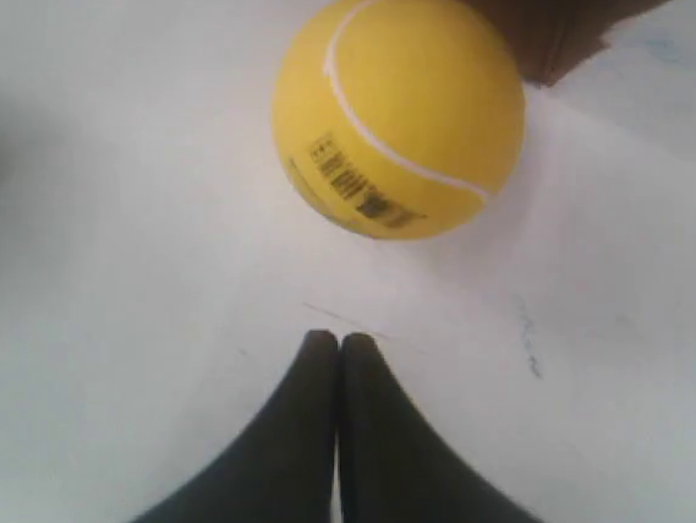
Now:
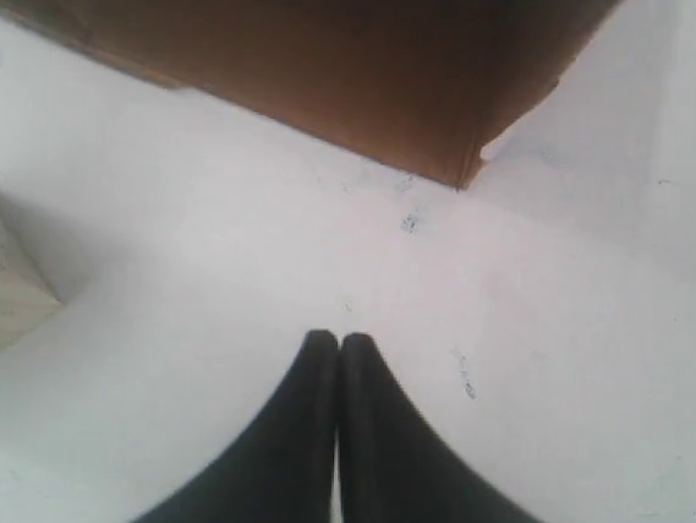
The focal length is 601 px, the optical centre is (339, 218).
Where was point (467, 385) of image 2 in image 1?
[530, 358]
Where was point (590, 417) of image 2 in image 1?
[680, 402]
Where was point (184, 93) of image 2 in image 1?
out of view
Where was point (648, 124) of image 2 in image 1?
out of view
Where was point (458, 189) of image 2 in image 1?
[539, 84]
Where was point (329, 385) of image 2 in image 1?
on the gripper
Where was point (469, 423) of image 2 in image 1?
[528, 407]
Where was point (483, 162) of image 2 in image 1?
[605, 47]
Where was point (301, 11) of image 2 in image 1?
out of view
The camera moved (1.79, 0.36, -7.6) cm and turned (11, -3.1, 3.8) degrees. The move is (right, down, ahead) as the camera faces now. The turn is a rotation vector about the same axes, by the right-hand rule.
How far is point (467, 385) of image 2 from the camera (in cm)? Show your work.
Same point in image 1: (530, 358)
Lens distortion: small
With the camera's turn undone = (530, 358) rotated by (-11, 3.1, -3.8) degrees = (594, 476)
Shift in x = 594 - 467 = 127 px
Pixels from centre = 594 - 339 = 255 px
Depth = (focal length * move right - pixels from centre * move ahead) / shift = (601 * 1.79 - 255 * (-7.6)) / 127 = (1075.79 - (-1938)) / 127 = 3013.79 / 127 = 23.7 cm
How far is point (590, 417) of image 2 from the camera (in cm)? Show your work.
Same point in image 1: (680, 402)
Lens distortion: small
With the camera's turn undone = (680, 402) rotated by (-11, 3.1, -3.8) degrees = (772, 519)
Shift in x = 772 - 590 = 182 px
Pixels from centre = 772 - 339 = 433 px
Depth = (focal length * move right - pixels from centre * move ahead) / shift = (601 * 1.79 - 433 * (-7.6)) / 182 = (1075.79 - (-3290.8)) / 182 = 4366.59 / 182 = 24.0 cm
